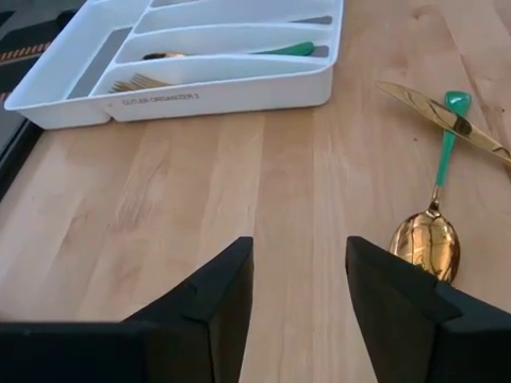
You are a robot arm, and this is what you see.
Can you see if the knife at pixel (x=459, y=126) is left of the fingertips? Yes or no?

no

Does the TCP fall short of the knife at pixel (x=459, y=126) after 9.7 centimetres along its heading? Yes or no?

yes

